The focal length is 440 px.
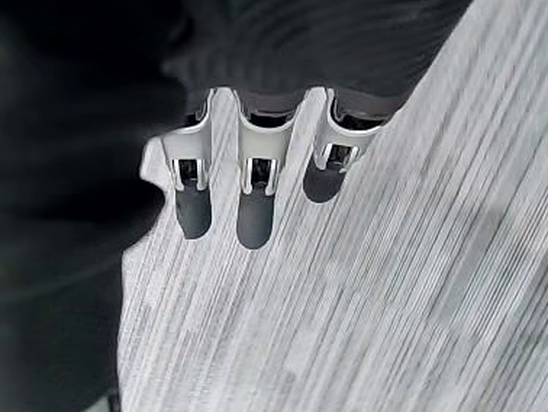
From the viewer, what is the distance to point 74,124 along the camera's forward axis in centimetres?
4.7

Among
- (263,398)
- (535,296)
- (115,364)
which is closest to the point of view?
(115,364)

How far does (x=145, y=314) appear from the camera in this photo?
0.718 m

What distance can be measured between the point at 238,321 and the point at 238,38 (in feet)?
1.965

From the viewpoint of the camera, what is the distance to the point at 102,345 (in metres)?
0.059

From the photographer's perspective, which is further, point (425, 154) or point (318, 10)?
point (425, 154)

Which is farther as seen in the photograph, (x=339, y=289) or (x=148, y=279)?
(x=148, y=279)

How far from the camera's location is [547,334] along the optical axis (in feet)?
1.619

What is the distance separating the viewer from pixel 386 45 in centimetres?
8.1

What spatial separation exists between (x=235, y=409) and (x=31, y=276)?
65.0 centimetres

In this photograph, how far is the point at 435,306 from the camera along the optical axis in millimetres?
533

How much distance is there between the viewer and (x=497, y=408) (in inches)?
19.65

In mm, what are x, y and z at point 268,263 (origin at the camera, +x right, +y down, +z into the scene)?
(-7, 83, 626)

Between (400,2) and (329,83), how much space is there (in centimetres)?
2.2

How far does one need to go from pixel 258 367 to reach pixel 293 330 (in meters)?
0.081

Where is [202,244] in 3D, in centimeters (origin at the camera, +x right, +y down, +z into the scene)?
(-11.3, 6.1, 67.9)

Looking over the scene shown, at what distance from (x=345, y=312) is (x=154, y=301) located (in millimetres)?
327

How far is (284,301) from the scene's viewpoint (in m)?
0.608

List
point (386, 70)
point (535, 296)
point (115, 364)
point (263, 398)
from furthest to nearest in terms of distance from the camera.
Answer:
point (263, 398)
point (535, 296)
point (386, 70)
point (115, 364)

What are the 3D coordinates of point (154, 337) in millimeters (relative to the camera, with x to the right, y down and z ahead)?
(-202, 222, 705)

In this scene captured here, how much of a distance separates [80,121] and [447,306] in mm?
546

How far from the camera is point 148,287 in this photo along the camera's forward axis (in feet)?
2.360

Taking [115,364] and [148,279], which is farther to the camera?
[148,279]
